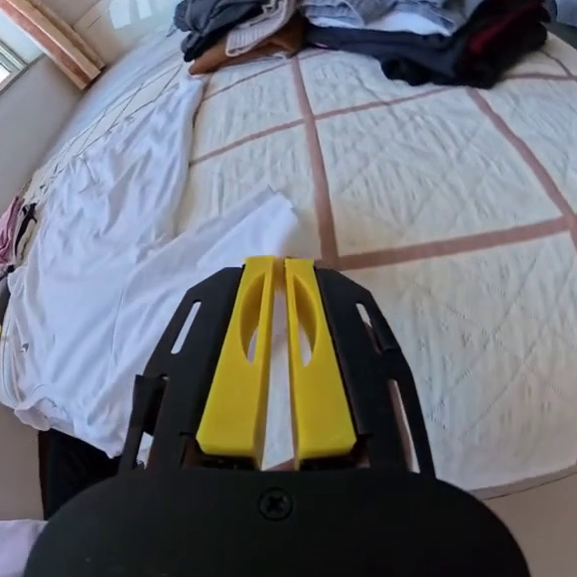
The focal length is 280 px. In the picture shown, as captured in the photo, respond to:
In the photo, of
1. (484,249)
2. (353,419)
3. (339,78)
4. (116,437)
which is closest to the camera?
(353,419)

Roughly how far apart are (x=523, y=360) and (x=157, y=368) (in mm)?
182

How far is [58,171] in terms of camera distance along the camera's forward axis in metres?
0.68

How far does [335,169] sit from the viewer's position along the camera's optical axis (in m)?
0.23

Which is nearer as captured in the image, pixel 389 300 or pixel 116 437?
pixel 389 300

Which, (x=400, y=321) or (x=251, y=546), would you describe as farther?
(x=400, y=321)

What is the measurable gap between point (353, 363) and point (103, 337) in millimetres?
295

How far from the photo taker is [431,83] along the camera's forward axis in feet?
0.76

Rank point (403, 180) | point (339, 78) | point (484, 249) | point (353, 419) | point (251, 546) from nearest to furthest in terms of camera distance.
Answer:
point (251, 546) < point (353, 419) < point (484, 249) < point (403, 180) < point (339, 78)

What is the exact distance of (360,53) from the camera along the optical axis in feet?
0.97

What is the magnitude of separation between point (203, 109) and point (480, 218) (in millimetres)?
427

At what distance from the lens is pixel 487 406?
125 millimetres

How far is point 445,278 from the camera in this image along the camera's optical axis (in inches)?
6.22

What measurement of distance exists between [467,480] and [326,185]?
23.4cm

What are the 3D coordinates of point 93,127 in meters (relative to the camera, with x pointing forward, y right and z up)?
(0.702, -0.647, 0.543)

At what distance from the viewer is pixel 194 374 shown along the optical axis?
0.07 meters

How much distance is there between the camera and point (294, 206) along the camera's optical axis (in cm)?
22.7

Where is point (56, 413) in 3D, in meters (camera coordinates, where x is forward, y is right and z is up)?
(0.289, -0.334, -0.177)

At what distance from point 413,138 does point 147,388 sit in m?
0.26

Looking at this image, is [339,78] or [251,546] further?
[339,78]

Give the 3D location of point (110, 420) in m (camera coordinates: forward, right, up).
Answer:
(0.237, -0.188, -0.138)

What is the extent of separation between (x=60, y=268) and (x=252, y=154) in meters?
0.38

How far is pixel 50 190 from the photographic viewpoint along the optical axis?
0.63 metres
